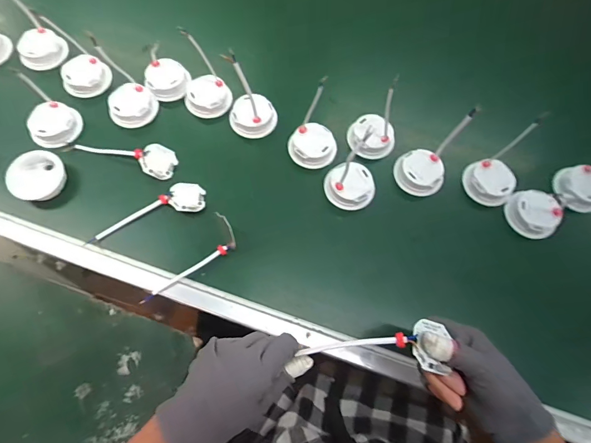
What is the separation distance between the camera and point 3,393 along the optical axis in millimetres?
448

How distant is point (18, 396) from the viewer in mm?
448

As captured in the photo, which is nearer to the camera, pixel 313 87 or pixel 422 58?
pixel 422 58

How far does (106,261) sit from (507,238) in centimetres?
58.3

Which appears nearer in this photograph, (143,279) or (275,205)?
(143,279)

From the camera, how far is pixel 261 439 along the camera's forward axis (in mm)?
513

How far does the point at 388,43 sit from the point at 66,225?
2.485ft

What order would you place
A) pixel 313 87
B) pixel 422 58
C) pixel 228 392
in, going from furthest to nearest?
pixel 313 87
pixel 422 58
pixel 228 392

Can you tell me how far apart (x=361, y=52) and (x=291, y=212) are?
613 millimetres

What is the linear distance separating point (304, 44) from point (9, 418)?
1.12 meters

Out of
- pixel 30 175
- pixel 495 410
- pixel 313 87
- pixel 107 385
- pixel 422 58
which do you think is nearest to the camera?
pixel 495 410

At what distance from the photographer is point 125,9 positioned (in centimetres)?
143.9

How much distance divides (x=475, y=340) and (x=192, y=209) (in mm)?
379

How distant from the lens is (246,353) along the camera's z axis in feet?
1.06

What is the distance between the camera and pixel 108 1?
1.44 m

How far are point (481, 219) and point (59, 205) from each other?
62.7cm

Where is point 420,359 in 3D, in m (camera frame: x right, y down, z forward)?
(0.117, 0.129, 0.338)

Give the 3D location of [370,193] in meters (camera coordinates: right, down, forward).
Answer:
(0.109, -0.040, 0.526)

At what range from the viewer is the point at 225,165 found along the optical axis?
1.865 ft

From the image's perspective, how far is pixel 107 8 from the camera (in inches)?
57.17

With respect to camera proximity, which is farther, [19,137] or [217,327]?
[19,137]

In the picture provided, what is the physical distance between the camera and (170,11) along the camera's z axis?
4.580 ft

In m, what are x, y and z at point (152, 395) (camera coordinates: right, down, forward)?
(-0.179, 0.217, 0.452)
